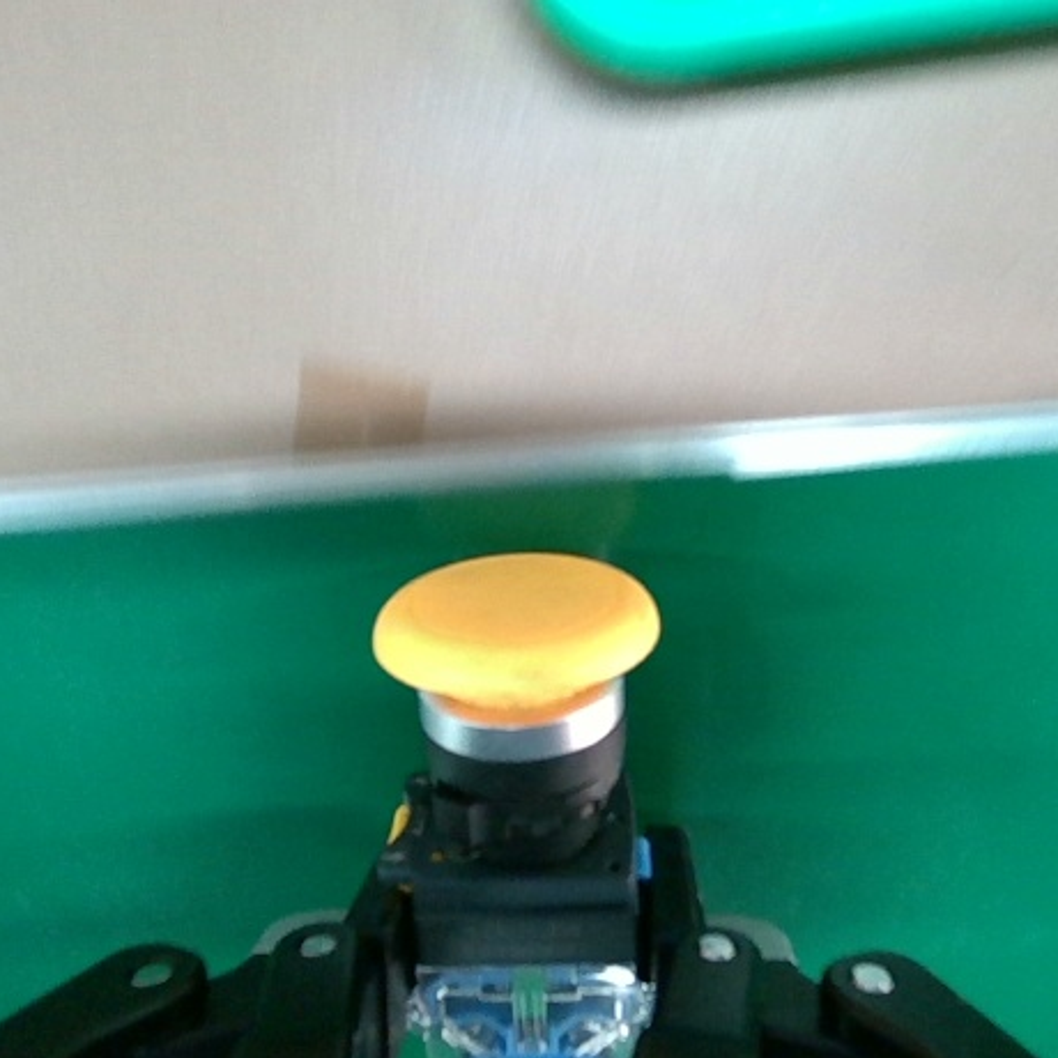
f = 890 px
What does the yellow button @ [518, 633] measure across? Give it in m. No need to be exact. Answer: 0.04m.
